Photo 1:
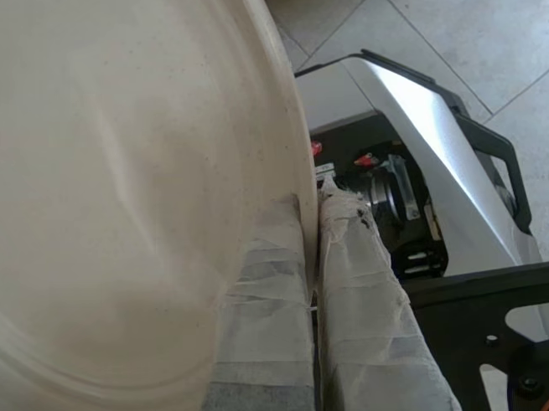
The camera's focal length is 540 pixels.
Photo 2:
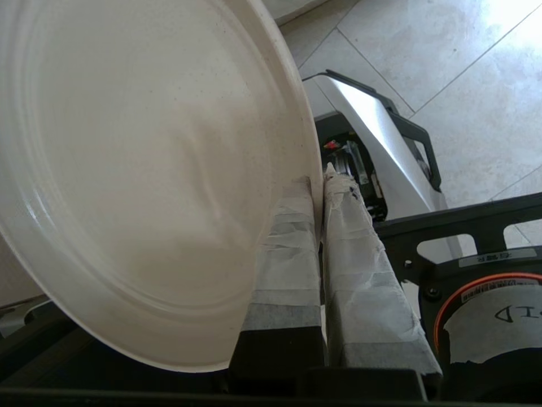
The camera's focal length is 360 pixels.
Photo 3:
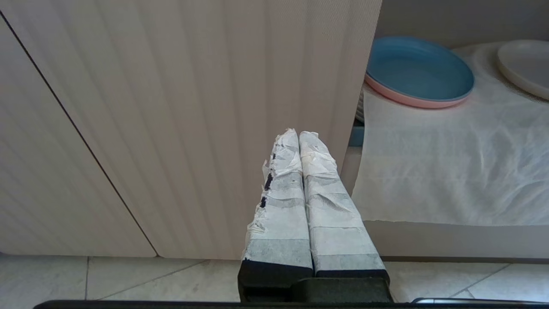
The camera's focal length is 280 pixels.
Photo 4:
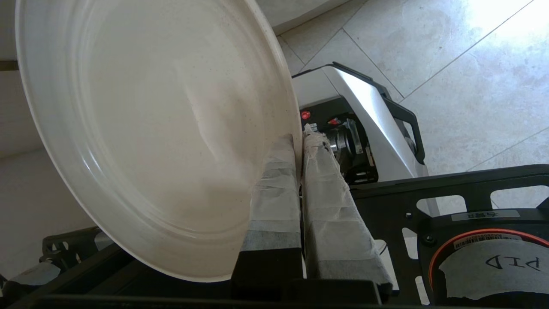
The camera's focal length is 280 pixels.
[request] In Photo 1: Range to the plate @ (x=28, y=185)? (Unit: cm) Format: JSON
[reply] {"value_cm": 20.9}
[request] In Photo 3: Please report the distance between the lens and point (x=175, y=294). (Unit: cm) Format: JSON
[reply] {"value_cm": 68.4}
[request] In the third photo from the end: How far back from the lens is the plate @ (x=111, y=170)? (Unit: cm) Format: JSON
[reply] {"value_cm": 21.4}
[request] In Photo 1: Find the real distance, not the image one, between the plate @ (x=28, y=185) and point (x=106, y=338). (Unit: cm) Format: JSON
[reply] {"value_cm": 6.8}
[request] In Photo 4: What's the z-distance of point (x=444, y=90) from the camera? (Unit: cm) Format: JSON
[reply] {"value_cm": 89.4}
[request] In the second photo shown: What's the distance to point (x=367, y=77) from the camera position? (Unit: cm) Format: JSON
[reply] {"value_cm": 101.4}
